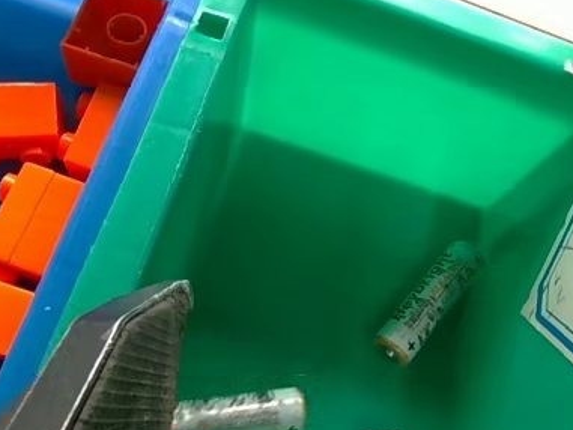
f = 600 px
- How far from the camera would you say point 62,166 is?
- I'd say 193 mm.
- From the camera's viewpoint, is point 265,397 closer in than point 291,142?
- Yes
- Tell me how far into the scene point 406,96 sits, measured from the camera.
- Looks like 182 mm.
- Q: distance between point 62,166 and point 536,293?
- Best guess: 149 mm.
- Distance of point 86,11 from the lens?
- Approximately 191 mm.
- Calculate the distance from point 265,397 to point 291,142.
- It comes to 92 mm.
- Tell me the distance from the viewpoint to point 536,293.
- It's about 164 mm away.
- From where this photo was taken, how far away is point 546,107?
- The camera is 168 mm from point 546,107.
